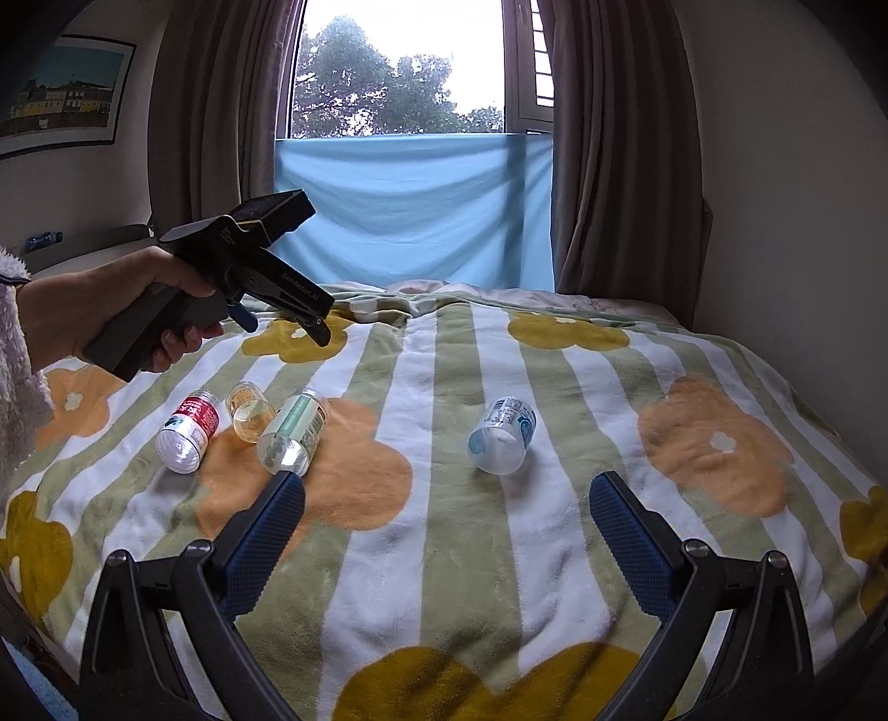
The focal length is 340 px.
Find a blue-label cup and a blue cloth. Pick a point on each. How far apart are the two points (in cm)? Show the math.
Blue-label cup: at (503, 436), depth ~ 32.5 cm
Blue cloth: at (413, 211), depth ~ 109.7 cm
Gap across the image ~ 66.6 cm
Depth gap = 109.7 - 32.5 = 77.2 cm
Distance = sqrt(gap across the image**2 + depth gap**2) = sqrt(66.6**2 + 77.2**2) = 102.0 cm
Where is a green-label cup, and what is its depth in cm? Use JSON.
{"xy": [293, 433], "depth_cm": 32.2}
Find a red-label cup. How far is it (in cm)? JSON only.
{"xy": [188, 430], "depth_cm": 30.8}
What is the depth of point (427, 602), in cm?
20.8
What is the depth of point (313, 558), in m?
0.24
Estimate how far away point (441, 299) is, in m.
0.76
